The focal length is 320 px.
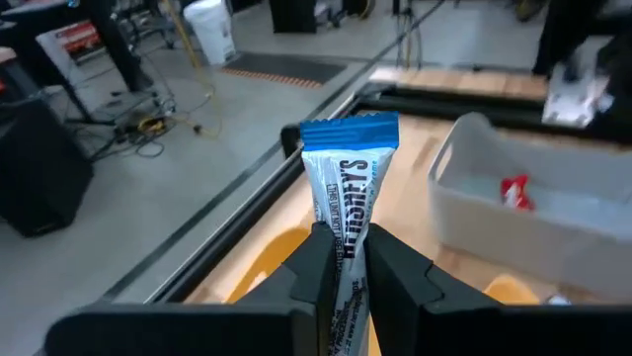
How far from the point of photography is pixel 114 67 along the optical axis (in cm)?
359.5

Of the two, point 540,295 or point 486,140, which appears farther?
point 486,140

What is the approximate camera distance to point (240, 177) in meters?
1.883

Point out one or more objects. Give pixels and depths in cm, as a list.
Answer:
- blue-and-white candy bar [348,188]: 9.9 cm
- orange basket [263,259]: 26.8 cm

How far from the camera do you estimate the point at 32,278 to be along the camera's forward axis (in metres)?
1.557

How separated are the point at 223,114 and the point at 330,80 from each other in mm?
930

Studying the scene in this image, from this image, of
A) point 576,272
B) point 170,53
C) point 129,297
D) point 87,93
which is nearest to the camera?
point 576,272

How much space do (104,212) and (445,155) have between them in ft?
6.775

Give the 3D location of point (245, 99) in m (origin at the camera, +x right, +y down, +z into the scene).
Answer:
(-0.623, -0.689, 2.713)

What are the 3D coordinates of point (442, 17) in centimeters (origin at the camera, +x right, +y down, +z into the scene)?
(137.1, -180.3, 350.6)

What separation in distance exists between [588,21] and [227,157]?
1882 mm

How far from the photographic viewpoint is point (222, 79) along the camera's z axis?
10.462ft

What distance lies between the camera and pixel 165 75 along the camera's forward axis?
11.433 ft

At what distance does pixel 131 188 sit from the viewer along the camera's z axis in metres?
2.002

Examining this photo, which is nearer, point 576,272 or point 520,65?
point 576,272

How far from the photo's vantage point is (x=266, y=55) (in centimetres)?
350.8

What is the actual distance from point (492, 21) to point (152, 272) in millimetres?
3641

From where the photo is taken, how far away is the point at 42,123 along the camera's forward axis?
182.6 cm
